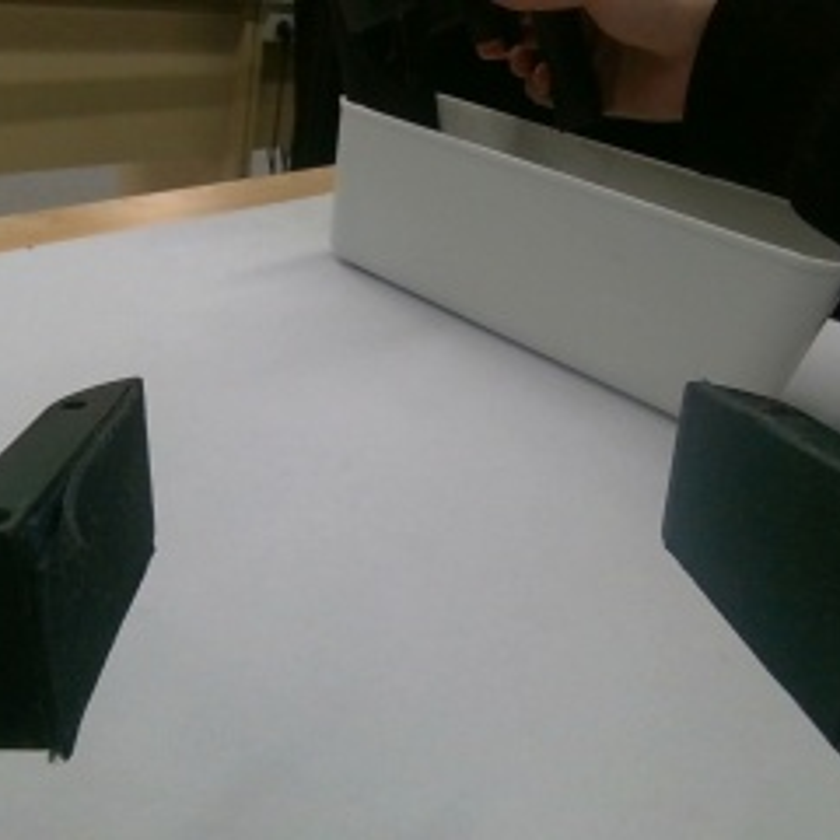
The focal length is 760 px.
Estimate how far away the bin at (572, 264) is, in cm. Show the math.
Physical size ≈ 26.0 cm
Edges: (337, 185), (818, 335)
Apparent size = sqrt((818 - 337)^2 + (335 - 185)^2) = 504 px
Depth = focal length * physical size / apparent size = 760 * 26.0 / 504 = 39.2 cm
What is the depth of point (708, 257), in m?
0.331
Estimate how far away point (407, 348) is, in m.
0.396
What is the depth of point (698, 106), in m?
0.369
